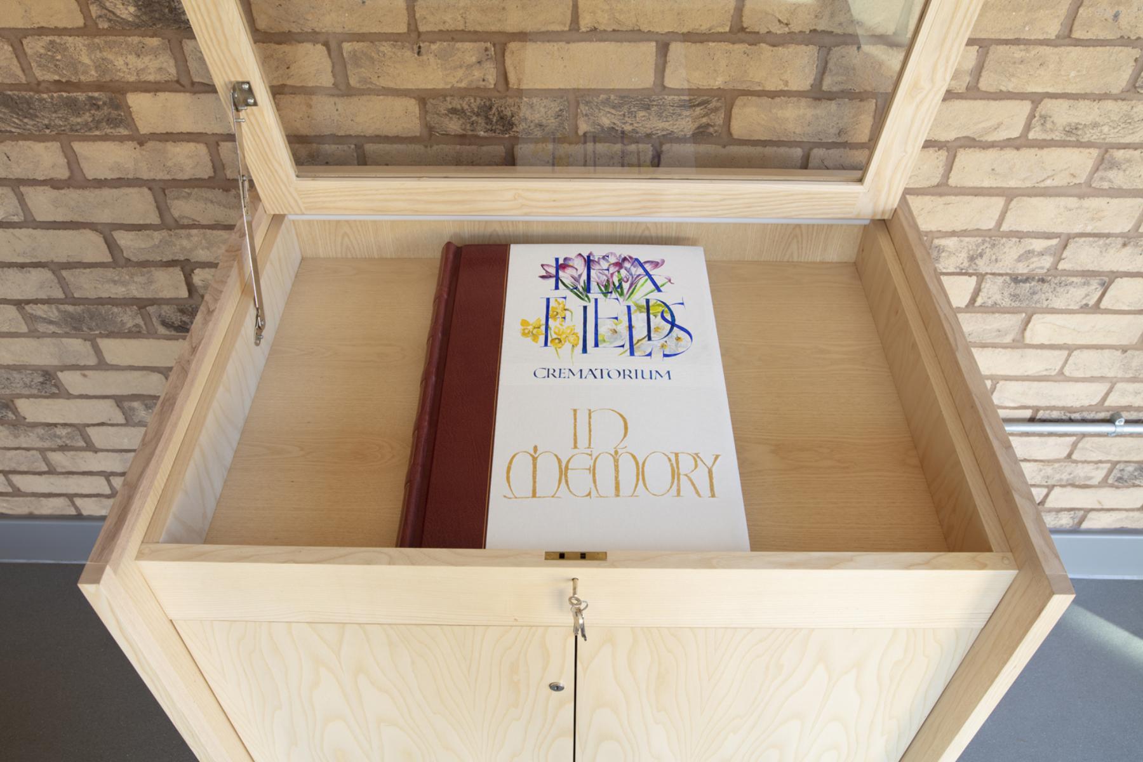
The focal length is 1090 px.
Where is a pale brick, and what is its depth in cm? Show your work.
Location: (101, 58)
Edge pixels: (28, 56), (174, 62)
Apparent size = √((174 - 28)² + (62 - 56)²) = 146 px
True size ≈ 20.8 cm
Distance from the camera = focal length · true size / apparent size = 1090 · 20.8 / 146 = 155.3 cm
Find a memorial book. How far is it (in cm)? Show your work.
Location: (573, 404)
Edge pixels: (425, 367), (734, 446)
Apparent size = √((734 - 425)² + (446 - 367)²) = 319 px
True size ≈ 36.1 cm
Distance from the camera = focal length · true size / apparent size = 1090 · 36.1 / 319 = 123.4 cm
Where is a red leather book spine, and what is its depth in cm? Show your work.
Location: (428, 401)
Edge pixels: (408, 545), (451, 244)
Apparent size = √((451 - 408)² + (545 - 244)²) = 304 px
True size ≈ 34.6 cm
Distance from the camera = focal length · true size / apparent size = 1090 · 34.6 / 304 = 124.1 cm
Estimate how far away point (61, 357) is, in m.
1.970
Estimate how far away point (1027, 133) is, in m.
1.618
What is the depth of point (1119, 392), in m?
1.978
